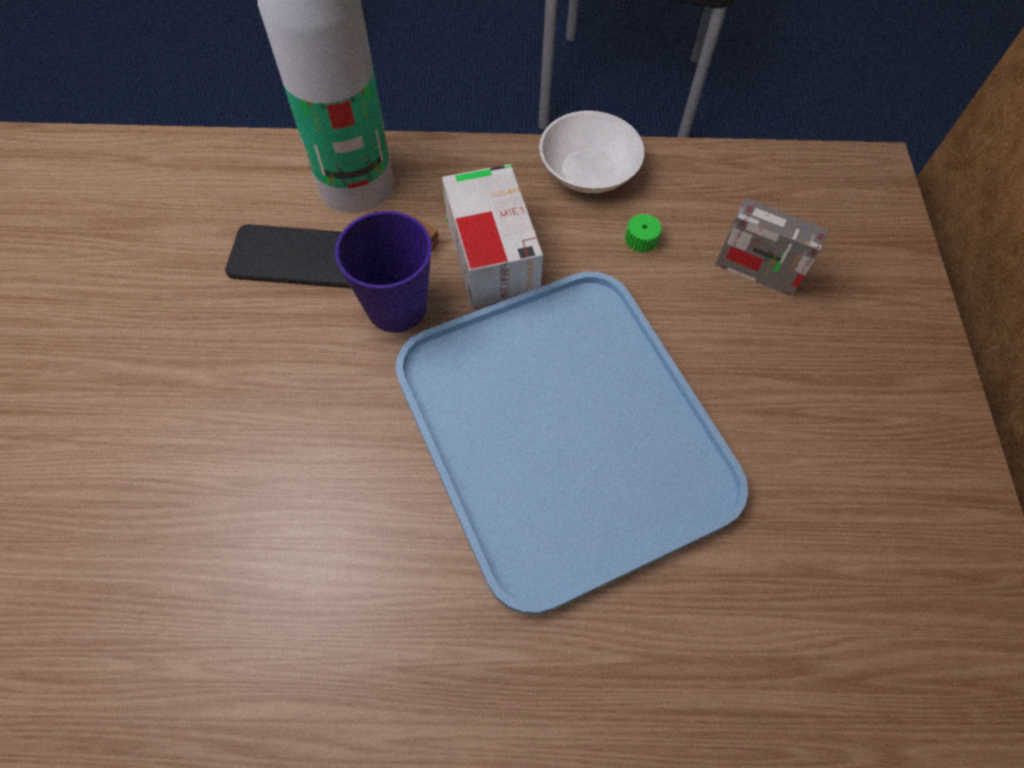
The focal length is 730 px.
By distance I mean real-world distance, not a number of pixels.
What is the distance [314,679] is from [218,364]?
323 millimetres

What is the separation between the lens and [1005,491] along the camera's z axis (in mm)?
679

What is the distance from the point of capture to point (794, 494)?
67.5 cm

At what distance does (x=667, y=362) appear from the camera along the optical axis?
2.369 feet

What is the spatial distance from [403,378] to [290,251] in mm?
207

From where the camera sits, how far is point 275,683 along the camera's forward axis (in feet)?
1.948

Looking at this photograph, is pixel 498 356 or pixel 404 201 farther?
pixel 404 201

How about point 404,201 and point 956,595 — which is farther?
point 404,201

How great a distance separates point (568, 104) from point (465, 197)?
57.64 inches

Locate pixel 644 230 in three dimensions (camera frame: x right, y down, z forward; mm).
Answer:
(144, -167, 788)

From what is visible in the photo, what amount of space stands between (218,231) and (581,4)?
6.105 ft

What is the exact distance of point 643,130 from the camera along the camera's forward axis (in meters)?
2.021

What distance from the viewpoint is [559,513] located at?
0.660 meters

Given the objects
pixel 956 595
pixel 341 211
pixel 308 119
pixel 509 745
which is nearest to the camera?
pixel 509 745

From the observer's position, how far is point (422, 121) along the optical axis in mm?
2025

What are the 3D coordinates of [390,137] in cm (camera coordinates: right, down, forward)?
(-14.7, -29.8, 87.7)

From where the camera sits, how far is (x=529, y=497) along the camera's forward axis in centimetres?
66.7
